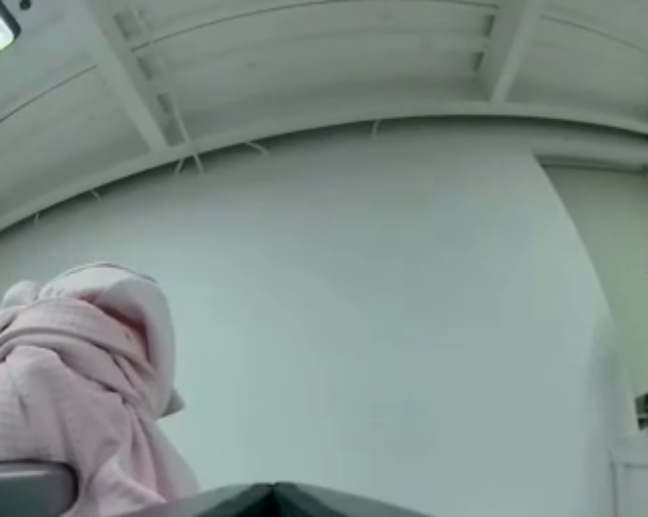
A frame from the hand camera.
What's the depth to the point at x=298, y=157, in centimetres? I'd estimate 162.3 cm.
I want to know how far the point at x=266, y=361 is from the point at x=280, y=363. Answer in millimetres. ~58 mm
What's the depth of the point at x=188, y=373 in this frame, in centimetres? Somewhere near 109.3 cm.
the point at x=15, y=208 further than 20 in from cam yes
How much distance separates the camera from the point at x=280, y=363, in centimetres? The depth is 112.0 cm.
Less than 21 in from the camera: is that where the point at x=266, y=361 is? no
